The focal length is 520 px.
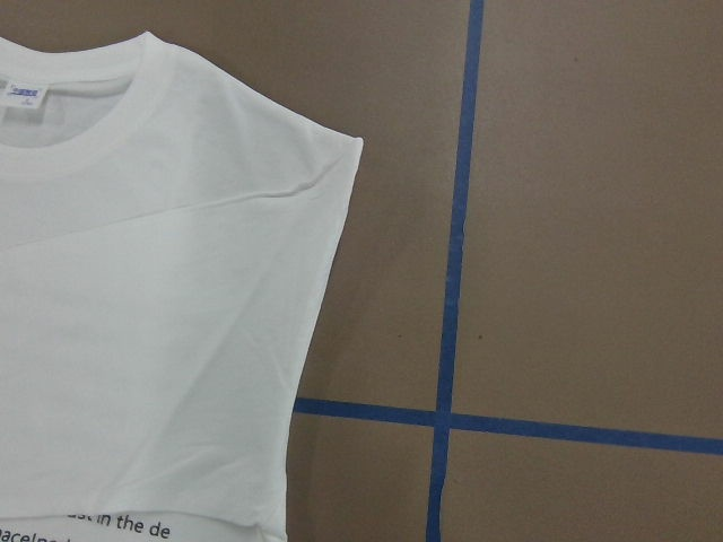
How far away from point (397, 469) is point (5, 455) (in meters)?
0.263

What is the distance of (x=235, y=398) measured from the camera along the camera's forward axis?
1.143ft

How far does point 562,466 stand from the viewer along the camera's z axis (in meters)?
0.342

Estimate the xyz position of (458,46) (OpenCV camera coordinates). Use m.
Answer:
(0.071, -0.166, 0.389)

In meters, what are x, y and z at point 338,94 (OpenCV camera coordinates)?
(-0.018, -0.129, 0.386)

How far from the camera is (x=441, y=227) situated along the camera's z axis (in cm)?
36.8

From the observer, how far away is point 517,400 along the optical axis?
13.73 inches

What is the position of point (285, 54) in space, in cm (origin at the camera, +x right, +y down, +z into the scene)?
(-5.8, -16.1, 39.2)

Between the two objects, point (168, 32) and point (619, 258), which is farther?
point (168, 32)

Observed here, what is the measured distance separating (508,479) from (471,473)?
0.024 metres

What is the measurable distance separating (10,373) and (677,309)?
45.8 cm

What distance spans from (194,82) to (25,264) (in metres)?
0.178

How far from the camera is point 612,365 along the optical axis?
350 mm

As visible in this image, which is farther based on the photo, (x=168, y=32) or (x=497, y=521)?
(x=168, y=32)

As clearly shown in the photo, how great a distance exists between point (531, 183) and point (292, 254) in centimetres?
17.7

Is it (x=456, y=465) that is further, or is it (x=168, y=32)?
(x=168, y=32)

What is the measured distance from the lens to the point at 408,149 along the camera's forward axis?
378 millimetres

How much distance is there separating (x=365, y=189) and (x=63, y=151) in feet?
0.735

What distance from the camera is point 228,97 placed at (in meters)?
0.387

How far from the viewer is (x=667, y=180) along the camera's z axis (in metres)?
0.369

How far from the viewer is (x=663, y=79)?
380 millimetres
